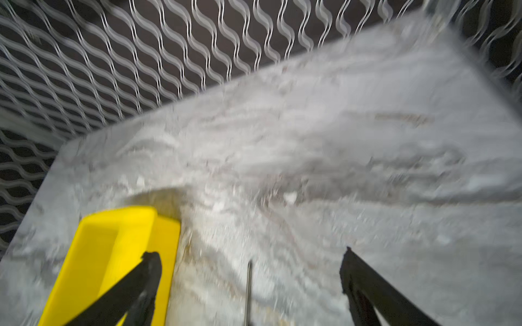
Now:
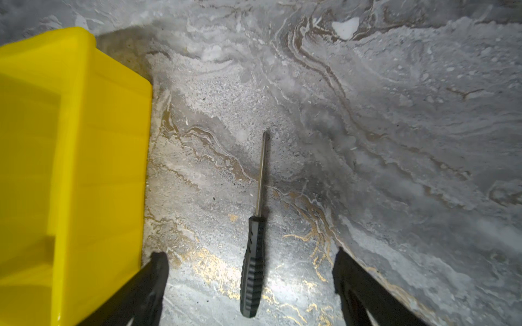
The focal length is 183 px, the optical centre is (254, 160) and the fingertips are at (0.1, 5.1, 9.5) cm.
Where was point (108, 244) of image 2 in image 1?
out of view
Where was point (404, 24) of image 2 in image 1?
[319, 198]
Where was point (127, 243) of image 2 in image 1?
out of view
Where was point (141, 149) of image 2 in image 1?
[168, 273]
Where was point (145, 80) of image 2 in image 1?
[176, 222]
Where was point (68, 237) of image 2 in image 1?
out of view
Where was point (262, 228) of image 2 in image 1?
out of view
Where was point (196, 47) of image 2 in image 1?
[210, 202]
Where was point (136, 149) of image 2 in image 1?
[166, 273]
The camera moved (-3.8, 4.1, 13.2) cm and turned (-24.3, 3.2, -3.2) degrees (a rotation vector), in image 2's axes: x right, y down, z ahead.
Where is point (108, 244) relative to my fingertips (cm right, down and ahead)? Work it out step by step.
Match in image 1: out of view, so can't triangulate
Estimated depth ~ 16.8 cm
Right of the camera ~ -13.5 cm
Down from the camera ~ 7.2 cm
From the fingertips = (right, down, depth) - fingertips = (-13.5, 7.2, 16.8) - (0.1, 5.1, 9.5) = (-13.6, 2.1, 7.3) cm
Would the fingertips close on that exact spot? no
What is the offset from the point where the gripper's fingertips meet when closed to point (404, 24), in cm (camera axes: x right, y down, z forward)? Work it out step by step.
Match in image 1: (319, 198)
Lens distortion: small, but non-square pixels can throw off triangulation
Estimated depth ~ 14.6 cm
Right of the camera ~ 12.0 cm
Down from the camera ~ -10.2 cm
From the fingertips = (right, down, depth) - fingertips = (12.0, -10.2, 14.6) - (0.1, 5.1, 9.5) = (11.9, -15.3, 5.1) cm
Would the fingertips close on that exact spot? no
